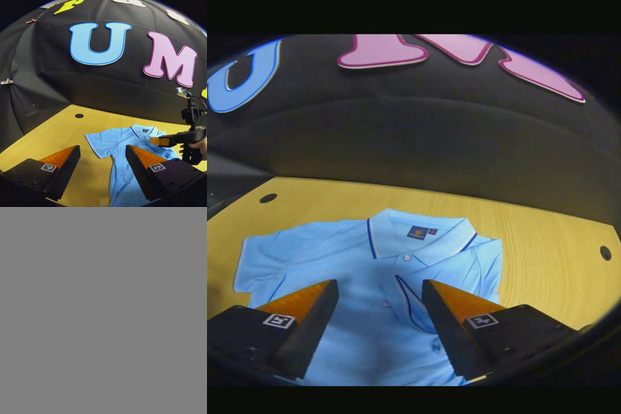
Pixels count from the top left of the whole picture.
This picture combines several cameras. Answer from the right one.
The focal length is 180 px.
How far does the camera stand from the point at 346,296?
17.9cm

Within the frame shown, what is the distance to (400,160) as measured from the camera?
13.22 inches

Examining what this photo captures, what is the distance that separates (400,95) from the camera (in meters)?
0.20

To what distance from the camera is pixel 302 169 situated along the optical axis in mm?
400

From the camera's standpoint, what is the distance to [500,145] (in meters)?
0.25

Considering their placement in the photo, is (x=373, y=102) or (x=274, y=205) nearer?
(x=373, y=102)

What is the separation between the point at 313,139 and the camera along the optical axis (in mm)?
302

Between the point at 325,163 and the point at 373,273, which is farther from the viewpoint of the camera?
the point at 325,163

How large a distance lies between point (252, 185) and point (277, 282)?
21.35 inches

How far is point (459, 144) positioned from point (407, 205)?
0.17 meters

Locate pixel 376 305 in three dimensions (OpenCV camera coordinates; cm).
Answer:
(-4.1, 13.5, 17.5)

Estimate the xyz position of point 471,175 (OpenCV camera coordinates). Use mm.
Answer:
(117, -73, 329)

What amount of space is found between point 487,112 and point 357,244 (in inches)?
12.35

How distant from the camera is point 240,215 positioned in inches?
11.36

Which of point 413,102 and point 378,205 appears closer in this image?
point 413,102

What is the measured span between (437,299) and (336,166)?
0.39 m

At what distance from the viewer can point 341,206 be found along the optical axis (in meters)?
0.34
